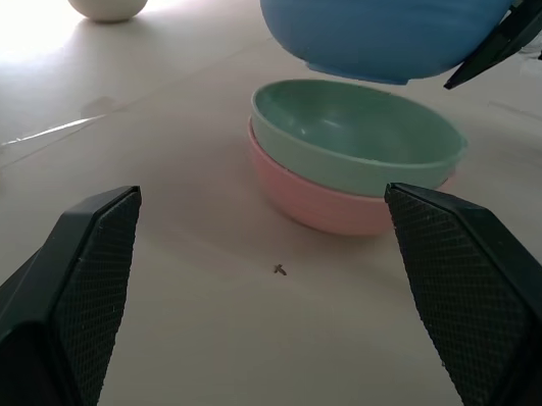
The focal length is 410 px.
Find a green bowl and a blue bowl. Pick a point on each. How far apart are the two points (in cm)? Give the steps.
Green bowl: at (351, 138), depth ≈ 30.4 cm
Blue bowl: at (394, 12), depth ≈ 20.1 cm
Difference across the image ≈ 5.7 cm
Depth difference = 30.4 − 20.1 = 10.3 cm
Distance = √(difference across the image² + depth difference²) = √(5.7² + 10.3²) = 11.8 cm
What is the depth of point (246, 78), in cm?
46.8
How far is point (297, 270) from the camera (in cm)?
23.6
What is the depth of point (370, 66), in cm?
23.1
